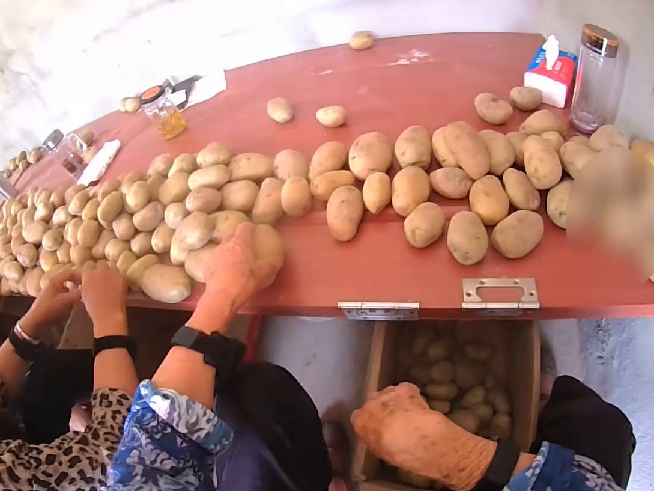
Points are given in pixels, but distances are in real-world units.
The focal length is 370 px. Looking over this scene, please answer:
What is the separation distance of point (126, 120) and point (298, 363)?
914 millimetres

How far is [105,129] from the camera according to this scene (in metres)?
1.060

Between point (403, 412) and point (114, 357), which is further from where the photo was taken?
point (114, 357)

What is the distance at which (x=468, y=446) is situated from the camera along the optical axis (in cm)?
25.6

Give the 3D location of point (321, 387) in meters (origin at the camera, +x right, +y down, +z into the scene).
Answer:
(-0.011, 0.324, 0.802)

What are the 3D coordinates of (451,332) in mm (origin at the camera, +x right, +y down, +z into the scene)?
(279, 190, 775)

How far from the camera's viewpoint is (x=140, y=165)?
33.53 inches

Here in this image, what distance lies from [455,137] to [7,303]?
165.8 cm

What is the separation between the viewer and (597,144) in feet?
1.339

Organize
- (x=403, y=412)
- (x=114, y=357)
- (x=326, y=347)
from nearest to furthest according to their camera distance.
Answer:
(x=403, y=412), (x=114, y=357), (x=326, y=347)

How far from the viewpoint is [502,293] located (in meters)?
0.418

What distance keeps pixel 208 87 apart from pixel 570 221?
0.948 metres

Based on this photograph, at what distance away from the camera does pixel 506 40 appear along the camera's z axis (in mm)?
758

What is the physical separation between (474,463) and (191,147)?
33.23 inches

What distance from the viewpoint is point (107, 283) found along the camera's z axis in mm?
470

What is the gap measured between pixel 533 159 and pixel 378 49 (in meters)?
0.577

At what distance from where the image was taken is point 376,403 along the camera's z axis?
340mm

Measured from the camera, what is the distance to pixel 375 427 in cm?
31.8

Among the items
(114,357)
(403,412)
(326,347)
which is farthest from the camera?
(326,347)

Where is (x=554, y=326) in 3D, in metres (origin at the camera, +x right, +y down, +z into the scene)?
(0.535, 0.178, 0.731)

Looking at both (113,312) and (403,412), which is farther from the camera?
(113,312)

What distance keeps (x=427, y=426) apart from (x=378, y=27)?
0.893 m
